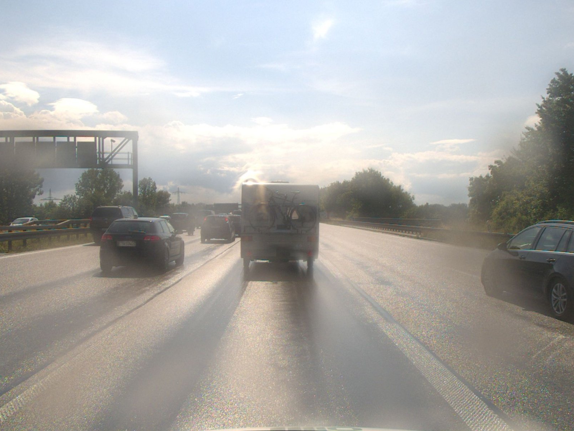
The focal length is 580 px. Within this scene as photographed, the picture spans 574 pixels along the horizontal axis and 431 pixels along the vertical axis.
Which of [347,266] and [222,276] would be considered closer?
[222,276]

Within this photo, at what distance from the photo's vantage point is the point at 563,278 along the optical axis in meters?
8.59

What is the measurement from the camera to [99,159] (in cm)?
4733

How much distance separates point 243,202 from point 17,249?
1255 centimetres

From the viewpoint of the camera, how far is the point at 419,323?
26.9 feet

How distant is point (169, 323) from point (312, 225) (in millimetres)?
7842

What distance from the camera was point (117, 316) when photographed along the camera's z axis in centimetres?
864

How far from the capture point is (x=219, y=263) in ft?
60.1

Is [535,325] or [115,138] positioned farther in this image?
[115,138]

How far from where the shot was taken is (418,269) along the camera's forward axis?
16.5 metres

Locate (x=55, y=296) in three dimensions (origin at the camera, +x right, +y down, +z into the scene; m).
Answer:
(-4.32, 1.45, 10.83)

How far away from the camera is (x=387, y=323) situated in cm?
822

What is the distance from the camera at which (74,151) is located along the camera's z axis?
4831 centimetres

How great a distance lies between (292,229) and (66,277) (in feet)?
18.5

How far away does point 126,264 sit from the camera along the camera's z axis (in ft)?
47.8

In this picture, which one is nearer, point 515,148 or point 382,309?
point 382,309

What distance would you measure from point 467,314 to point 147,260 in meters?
8.45

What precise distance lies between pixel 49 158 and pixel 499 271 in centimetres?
4460

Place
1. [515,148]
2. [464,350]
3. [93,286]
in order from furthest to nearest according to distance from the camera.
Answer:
[515,148] > [93,286] > [464,350]

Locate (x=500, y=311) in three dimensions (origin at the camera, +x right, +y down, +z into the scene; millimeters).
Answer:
(3427, 1469, 9309)

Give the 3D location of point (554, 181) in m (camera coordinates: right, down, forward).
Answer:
(14.05, -1.68, 30.49)

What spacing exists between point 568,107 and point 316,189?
20.2 metres

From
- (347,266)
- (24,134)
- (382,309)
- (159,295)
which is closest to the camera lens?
(382,309)
